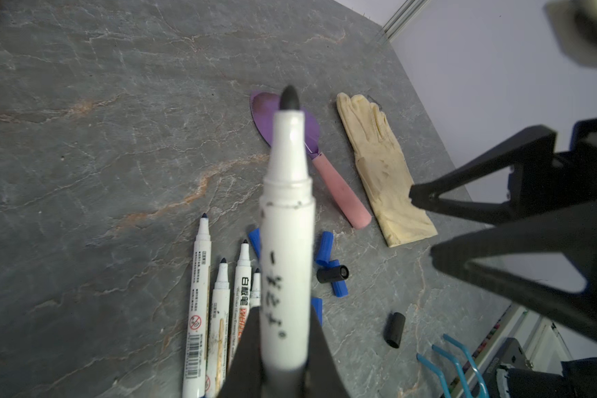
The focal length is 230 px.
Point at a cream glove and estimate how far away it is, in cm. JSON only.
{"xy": [406, 224], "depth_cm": 34.4}
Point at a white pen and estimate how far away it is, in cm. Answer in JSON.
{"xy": [287, 202], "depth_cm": 5.1}
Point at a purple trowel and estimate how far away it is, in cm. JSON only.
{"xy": [264, 101], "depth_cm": 29.0}
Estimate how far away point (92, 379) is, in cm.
14.0
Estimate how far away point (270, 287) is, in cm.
5.7
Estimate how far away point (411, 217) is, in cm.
36.1
